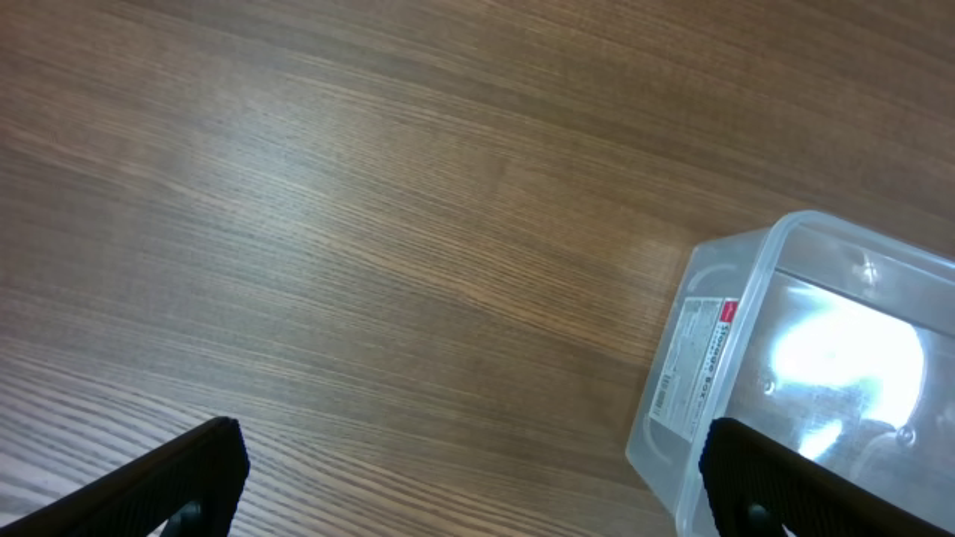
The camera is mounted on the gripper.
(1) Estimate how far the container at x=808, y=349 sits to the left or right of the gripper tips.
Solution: right: 240 millimetres
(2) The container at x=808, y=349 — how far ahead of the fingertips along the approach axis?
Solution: approximately 219 millimetres
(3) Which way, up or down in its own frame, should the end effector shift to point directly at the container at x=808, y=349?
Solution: down
